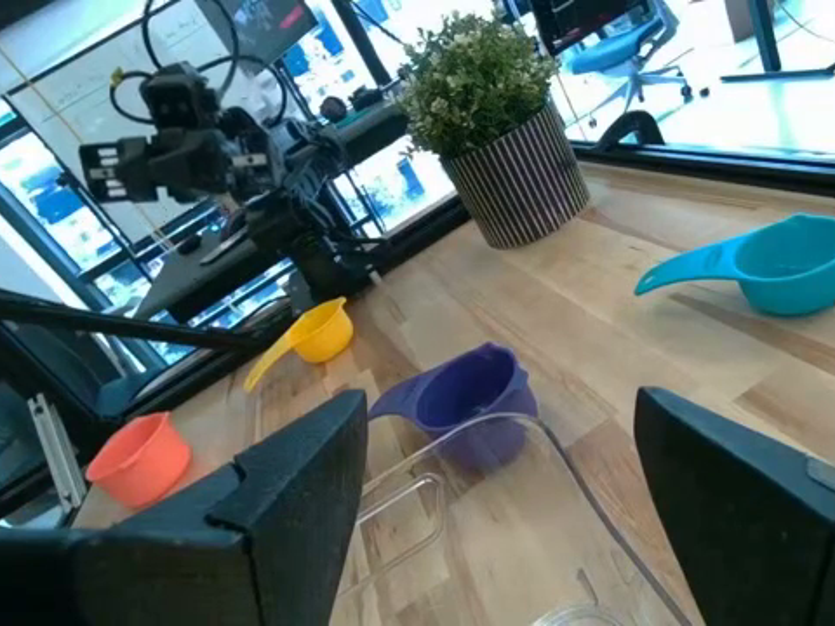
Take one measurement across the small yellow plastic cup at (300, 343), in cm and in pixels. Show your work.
Actual span ≈ 11.4 cm
Endpoints: (253, 367), (348, 320)
Apparent span = √((348 − 253)² + (367 − 320)²) = 106 px
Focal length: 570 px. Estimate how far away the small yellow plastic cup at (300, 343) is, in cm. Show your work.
Depth = focal length × actual span / apparent span = 570 × 11.4 / 106 = 61.3 cm
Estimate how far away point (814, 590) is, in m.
0.061
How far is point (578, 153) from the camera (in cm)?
74.8
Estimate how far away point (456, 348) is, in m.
0.502
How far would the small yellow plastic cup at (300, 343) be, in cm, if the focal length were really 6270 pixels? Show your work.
Depth = focal length × actual span / apparent span = 6270 × 11.4 / 106 = 674.3 cm
